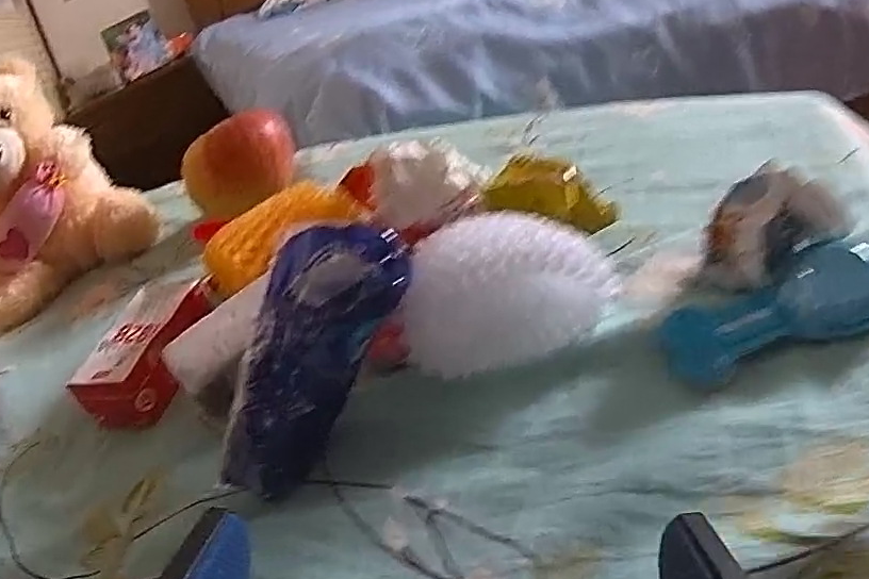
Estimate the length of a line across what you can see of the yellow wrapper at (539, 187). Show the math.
Physical span ≈ 6.1 cm
Endpoints: (495, 176), (614, 206)
Apparent span = √((614 - 495)² + (206 - 176)²) = 123 px
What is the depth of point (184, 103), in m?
2.005
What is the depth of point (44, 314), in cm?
47.3
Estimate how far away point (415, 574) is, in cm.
19.4
